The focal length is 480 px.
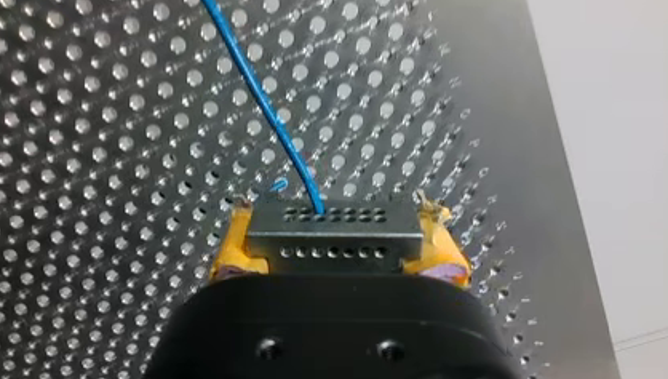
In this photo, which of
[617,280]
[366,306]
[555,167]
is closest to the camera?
[366,306]

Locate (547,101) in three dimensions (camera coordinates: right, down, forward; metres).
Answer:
(0.127, -0.052, 0.289)

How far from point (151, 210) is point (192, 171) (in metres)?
0.040

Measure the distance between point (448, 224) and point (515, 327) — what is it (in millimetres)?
96

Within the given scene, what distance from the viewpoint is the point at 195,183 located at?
1.029 ft

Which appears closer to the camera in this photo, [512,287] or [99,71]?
[99,71]

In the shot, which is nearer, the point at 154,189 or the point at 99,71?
the point at 99,71

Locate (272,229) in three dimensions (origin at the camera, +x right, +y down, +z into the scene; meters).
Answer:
(-0.016, 0.010, 0.123)

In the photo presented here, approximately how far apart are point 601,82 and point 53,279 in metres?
0.535

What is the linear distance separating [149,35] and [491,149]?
8.46 inches

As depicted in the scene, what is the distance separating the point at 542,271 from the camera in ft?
1.069

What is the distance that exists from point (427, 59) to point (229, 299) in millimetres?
229

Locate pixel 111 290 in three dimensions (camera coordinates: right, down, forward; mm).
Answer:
(-160, 73, 346)

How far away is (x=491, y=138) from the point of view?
0.296 meters

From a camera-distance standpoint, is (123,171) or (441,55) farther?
(123,171)

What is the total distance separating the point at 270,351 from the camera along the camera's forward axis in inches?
3.07

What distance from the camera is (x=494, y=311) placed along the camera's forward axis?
13.26 inches

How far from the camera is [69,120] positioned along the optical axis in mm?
302

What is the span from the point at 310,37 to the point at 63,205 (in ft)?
0.652

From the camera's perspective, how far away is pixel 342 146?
0.987ft

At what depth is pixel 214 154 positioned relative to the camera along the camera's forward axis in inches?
12.10

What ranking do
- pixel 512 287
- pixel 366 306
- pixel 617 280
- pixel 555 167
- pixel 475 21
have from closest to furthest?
pixel 366 306
pixel 475 21
pixel 555 167
pixel 512 287
pixel 617 280

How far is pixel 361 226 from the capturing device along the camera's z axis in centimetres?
12.4
